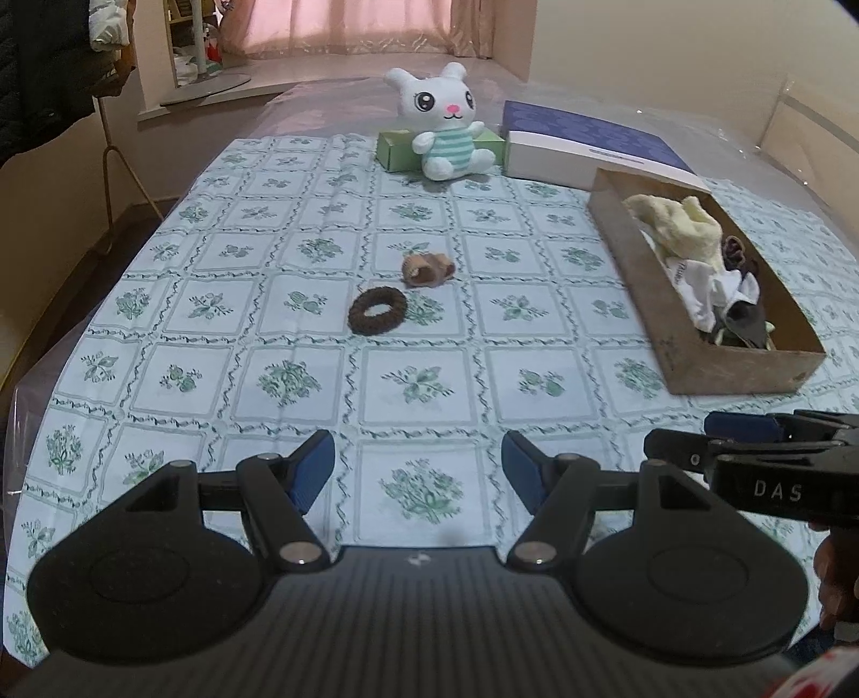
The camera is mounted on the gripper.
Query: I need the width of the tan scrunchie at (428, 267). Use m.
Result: 0.034 m
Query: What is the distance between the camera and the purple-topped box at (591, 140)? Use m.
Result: 0.572 m
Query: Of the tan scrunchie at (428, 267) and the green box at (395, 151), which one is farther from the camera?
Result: The green box
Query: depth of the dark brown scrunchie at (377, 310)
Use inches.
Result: 14.0 in
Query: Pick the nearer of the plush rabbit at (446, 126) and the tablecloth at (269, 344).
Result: The tablecloth
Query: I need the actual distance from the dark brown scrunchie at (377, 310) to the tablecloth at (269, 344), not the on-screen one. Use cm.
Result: 10.0 cm
